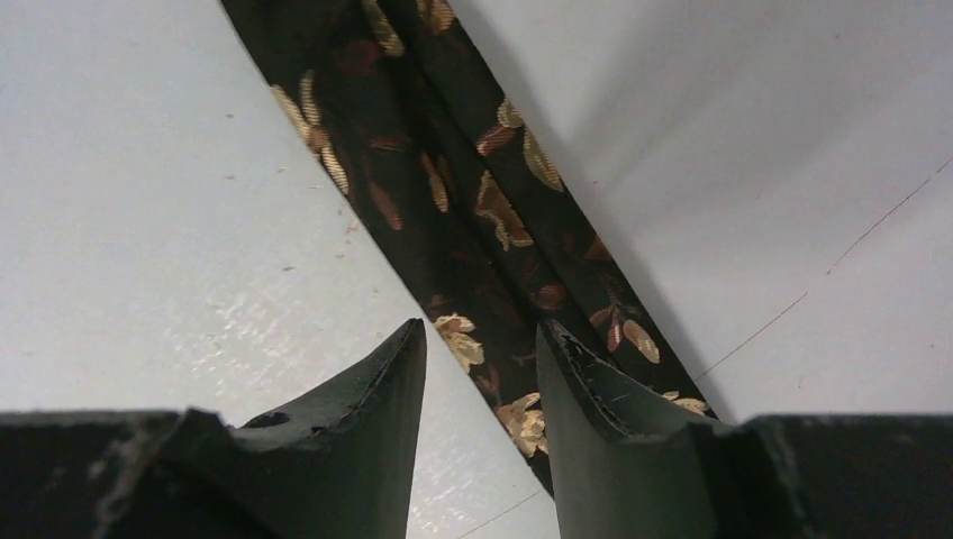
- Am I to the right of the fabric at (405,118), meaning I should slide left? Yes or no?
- yes
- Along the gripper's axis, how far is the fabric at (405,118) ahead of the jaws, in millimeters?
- approximately 39 millimeters
